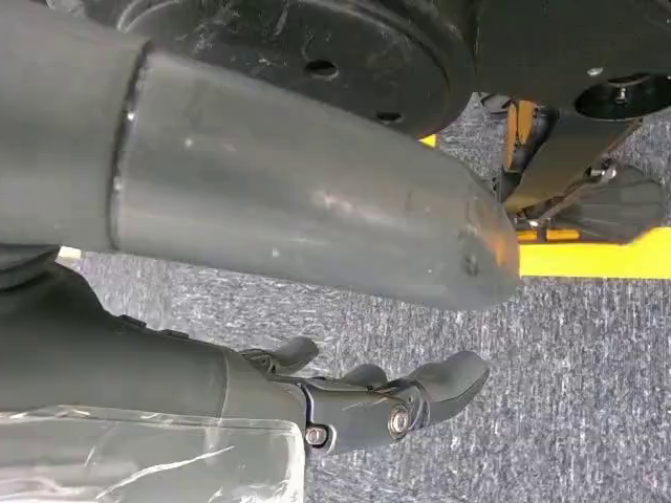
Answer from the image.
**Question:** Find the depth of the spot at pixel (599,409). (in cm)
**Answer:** 50.0 cm

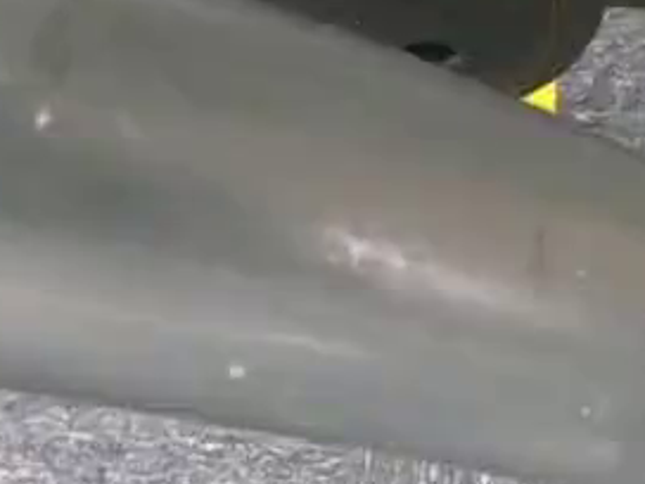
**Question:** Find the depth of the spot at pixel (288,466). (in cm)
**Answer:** 76.4 cm

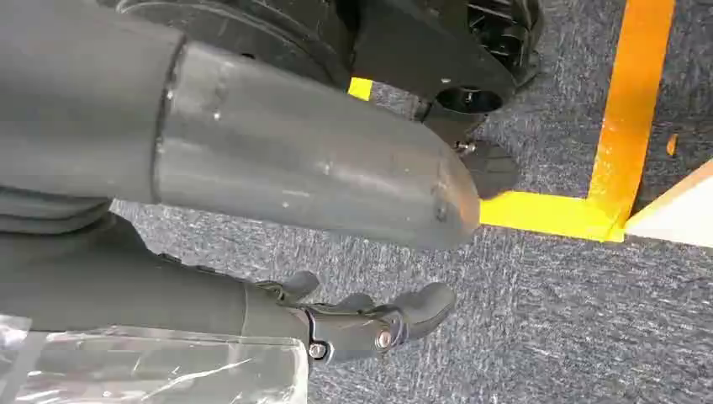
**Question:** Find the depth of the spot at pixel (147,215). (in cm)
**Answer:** 95.2 cm

